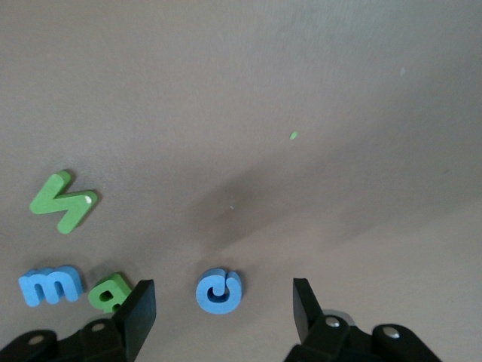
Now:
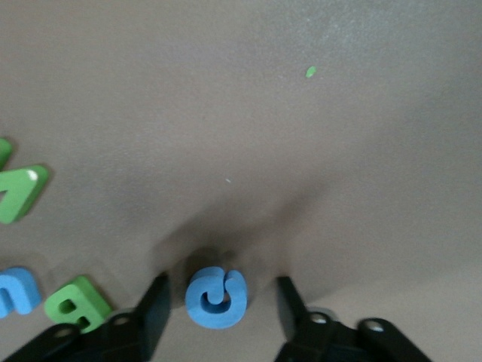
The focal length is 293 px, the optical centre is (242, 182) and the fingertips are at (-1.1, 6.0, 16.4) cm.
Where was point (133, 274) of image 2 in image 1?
[156, 272]
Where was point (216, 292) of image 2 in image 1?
[219, 287]
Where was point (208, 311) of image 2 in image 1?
[212, 300]
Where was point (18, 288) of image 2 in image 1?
[69, 281]
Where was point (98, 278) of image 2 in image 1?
[129, 275]
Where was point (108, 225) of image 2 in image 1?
[140, 236]
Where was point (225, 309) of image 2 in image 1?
[225, 300]
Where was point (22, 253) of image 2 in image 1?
[73, 255]
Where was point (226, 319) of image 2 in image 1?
[225, 307]
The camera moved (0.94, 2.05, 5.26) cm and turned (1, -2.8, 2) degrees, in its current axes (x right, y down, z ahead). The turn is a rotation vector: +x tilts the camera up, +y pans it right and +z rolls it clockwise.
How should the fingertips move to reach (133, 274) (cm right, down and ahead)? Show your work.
Same point in image 1: (156, 272)
Lens distortion: small
With the camera's turn undone = (156, 272) rotated by (-1, 2.8, -2) degrees = (174, 279)
Disparity in x = 174 - 133 = 41 px
Pixels from centre = 174 - 242 = -68 px
Depth = (focal length * move right - pixels from centre * move ahead) / disparity = (293 * 0.94 - (-68) * 5.26) / 41 = (275.42 - (-357.68)) / 41 = 633.1 / 41 = 15.4 cm
Right of the camera = (x - centre x) * depth / focal length = (133 - 242) * 15.4 / 293 = -5.7 cm
Down from the camera = (y - centre y) * depth / focal length = (274 - 182) * 15.4 / 293 = 4.8 cm
Offset = (right, down, depth) - fingertips = (-5.7, 4.8, 15.4) - (-1.1, 6.0, 16.4) = (-4.6, -1.2, -1.0) cm
Would closing now pinch that exact spot? maybe
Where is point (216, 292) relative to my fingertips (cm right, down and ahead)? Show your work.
Same point in image 1: (219, 287)
Lens distortion: small
With the camera's turn undone = (219, 287) rotated by (-1, 2.8, -2) degrees = (237, 293)
Disparity in x = 237 - 216 = 21 px
Pixels from centre = 237 - 242 = -5 px
Depth = (focal length * move right - pixels from centre * move ahead) / disparity = (293 * 0.94 - (-5) * 5.26) / 21 = (275.42 - (-26.3)) / 21 = 301.72 / 21 = 14.4 cm
Right of the camera = (x - centre x) * depth / focal length = (216 - 242) * 14.4 / 293 = -1.3 cm
Down from the camera = (y - centre y) * depth / focal length = (292 - 182) * 14.4 / 293 = 5.4 cm
Offset = (right, down, depth) - fingertips = (-1.3, 5.4, 14.4) - (-1.1, 6.0, 16.4) = (-0.2, -0.6, -2.0) cm
Would closing now pinch that exact spot? yes
